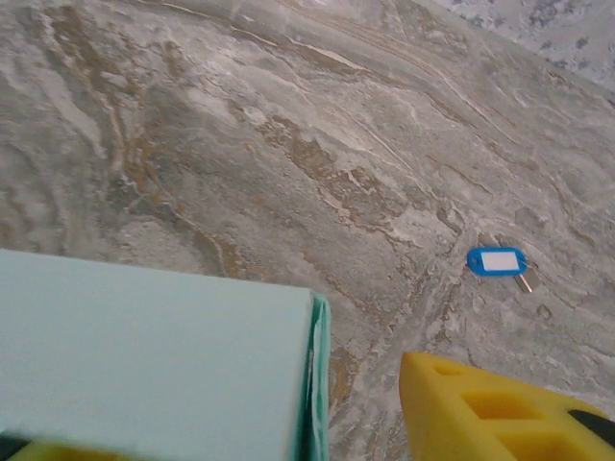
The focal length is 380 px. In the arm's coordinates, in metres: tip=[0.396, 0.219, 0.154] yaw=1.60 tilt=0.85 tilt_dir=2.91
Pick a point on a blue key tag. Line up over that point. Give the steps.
Blue key tag: pixel (487, 261)
Going straight down, the gripper lands at: (246, 375)
Offset right in the picture ≈ 0.178 m
Offset up in the picture ≈ 0.079 m
Picture right, in the arm's axes = (cos(yaw), sin(yaw)) = (cos(1.60), sin(1.60)) = (-0.029, 1.000)
Picture up, in the arm's axes = (-sin(yaw), cos(yaw)) = (-1.000, -0.029)
Move = offset right · picture right + offset up · picture up = 0.178 · (-0.029, 1.000) + 0.079 · (-1.000, -0.029) = (-0.084, 0.176) m
Target = tip + move = (0.396, 0.219) + (-0.084, 0.176) = (0.312, 0.395) m
Length of the move = √((-0.084)² + 0.176²) = 0.195 m
Lined up before moving (within 0.02 m)? 0.195 ≥ 0.02, so no
